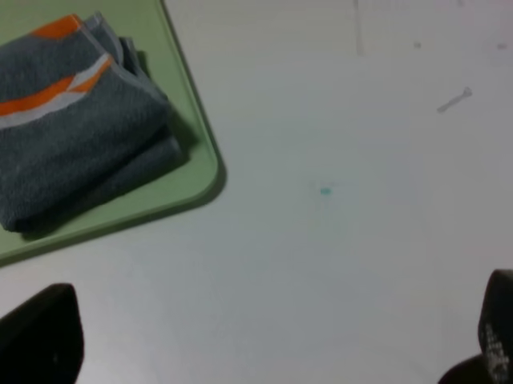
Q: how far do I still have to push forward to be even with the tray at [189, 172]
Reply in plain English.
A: The forward offset of the tray at [189, 172] from the gripper's fingertips along the gripper's pointing direction is 12.0 inches.
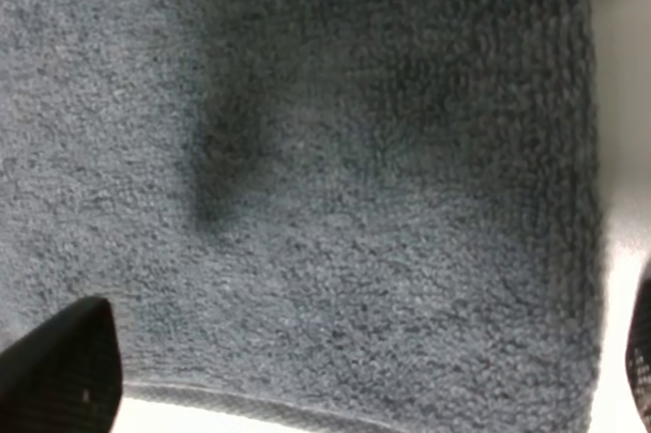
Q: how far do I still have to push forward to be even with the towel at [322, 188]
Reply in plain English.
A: The forward offset of the towel at [322, 188] from the gripper's fingertips along the gripper's pointing direction is 0.8 inches.
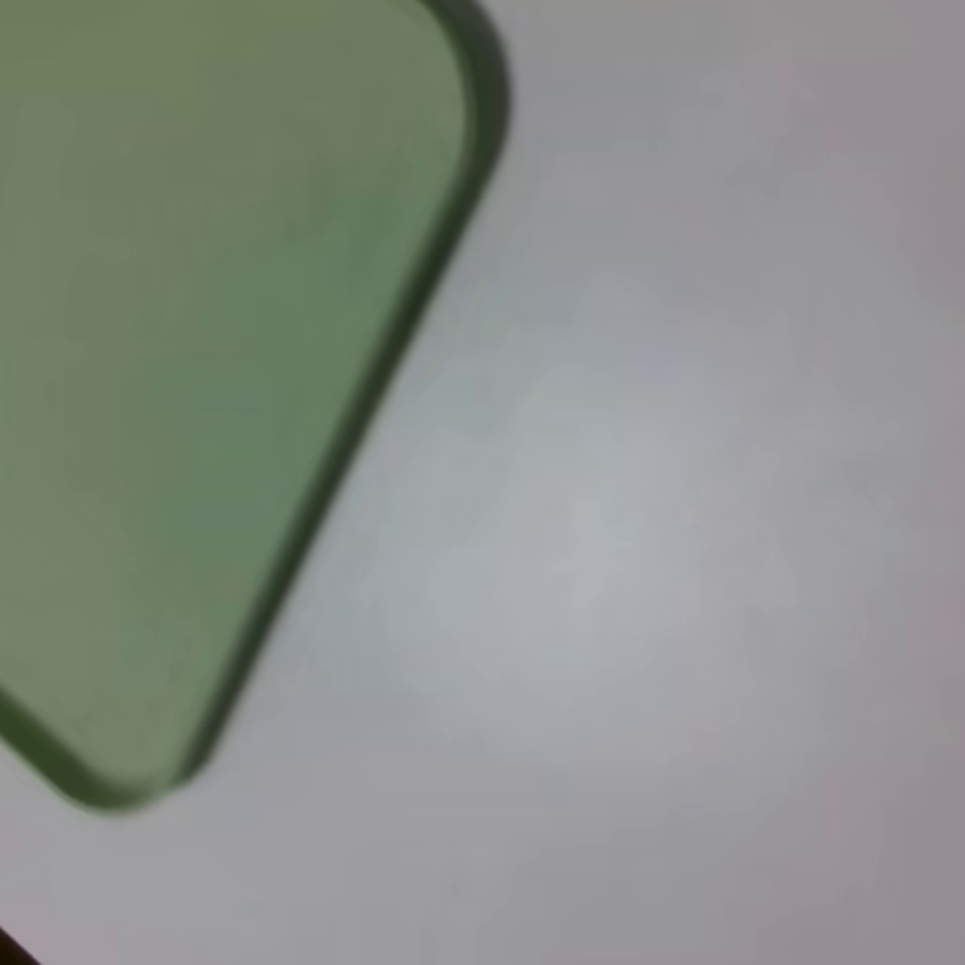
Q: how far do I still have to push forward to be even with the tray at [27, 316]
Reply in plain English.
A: The forward offset of the tray at [27, 316] from the gripper's fingertips along the gripper's pointing direction is 11.7 inches.
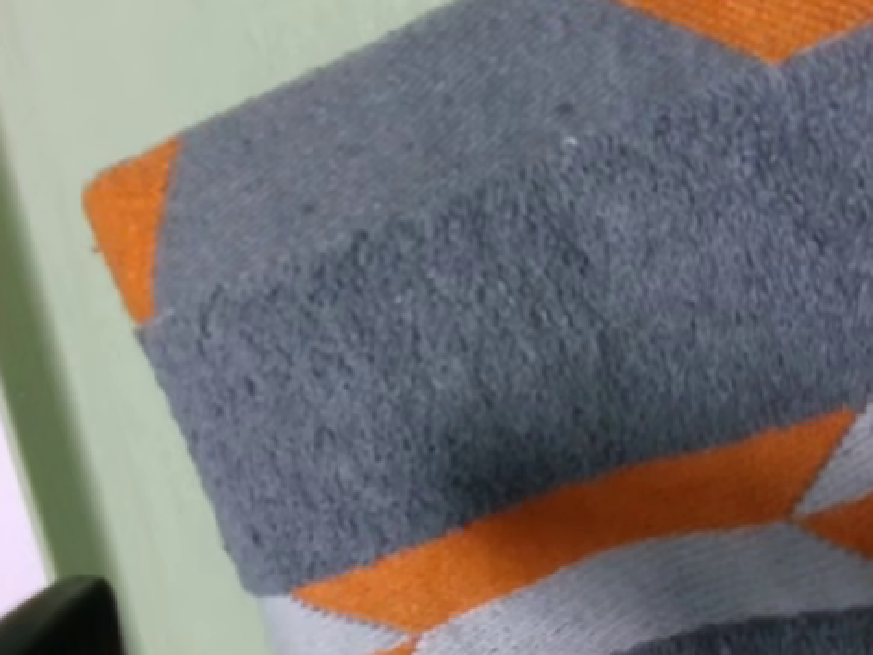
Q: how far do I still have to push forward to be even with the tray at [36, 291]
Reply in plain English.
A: The forward offset of the tray at [36, 291] from the gripper's fingertips along the gripper's pointing direction is 4.7 inches.
